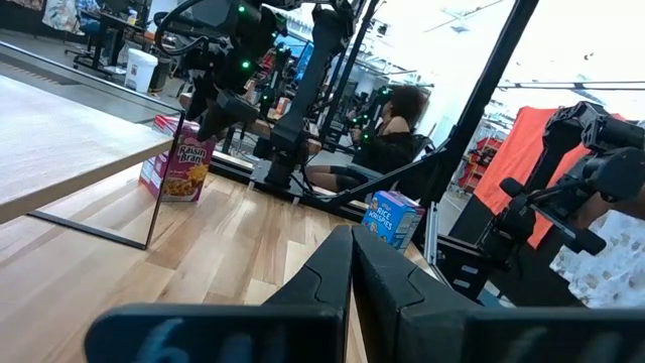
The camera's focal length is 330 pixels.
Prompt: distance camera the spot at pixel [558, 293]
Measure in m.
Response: 2.358 m

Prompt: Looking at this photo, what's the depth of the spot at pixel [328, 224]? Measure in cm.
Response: 71.1 cm

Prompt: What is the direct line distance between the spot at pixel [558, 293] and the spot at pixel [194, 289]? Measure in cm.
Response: 280.5 cm

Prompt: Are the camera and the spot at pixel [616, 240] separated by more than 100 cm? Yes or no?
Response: yes

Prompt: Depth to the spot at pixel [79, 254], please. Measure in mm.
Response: 352 mm

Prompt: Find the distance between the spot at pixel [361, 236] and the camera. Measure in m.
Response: 0.095 m

